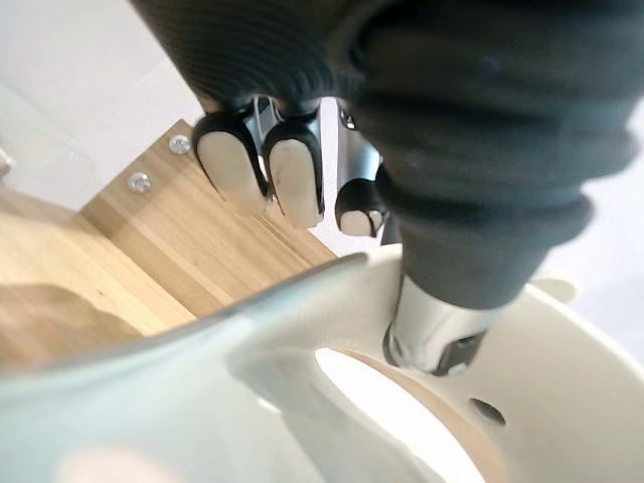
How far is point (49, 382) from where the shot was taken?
0.075 metres

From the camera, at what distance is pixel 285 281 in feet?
0.380

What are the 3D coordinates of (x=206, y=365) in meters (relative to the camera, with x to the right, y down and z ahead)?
(-0.042, 0.039, 0.103)

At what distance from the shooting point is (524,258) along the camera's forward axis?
61 millimetres

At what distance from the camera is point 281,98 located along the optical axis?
7.4cm

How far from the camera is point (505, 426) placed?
0.130 metres

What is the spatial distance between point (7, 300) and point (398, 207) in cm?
12.9

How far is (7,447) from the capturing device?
6.5 cm

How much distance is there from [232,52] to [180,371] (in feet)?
0.301

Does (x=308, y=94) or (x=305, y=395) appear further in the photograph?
(x=305, y=395)

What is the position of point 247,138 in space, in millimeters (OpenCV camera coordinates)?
(-24, -32, 88)

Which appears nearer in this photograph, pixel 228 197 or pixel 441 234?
pixel 441 234

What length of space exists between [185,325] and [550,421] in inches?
5.72

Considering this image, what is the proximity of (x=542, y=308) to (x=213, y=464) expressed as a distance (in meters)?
0.121

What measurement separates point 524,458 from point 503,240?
0.418 ft

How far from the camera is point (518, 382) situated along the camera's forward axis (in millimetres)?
119

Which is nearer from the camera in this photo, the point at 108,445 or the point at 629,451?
the point at 108,445

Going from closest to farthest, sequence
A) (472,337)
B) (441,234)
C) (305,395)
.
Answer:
(441,234) → (472,337) → (305,395)

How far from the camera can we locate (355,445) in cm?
12.7

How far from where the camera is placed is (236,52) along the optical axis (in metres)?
0.061

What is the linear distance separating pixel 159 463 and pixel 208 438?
0.015 m

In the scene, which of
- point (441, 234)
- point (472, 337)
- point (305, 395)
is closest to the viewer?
point (441, 234)

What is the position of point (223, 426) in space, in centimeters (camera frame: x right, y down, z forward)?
(-3.6, 5.9, 10.3)
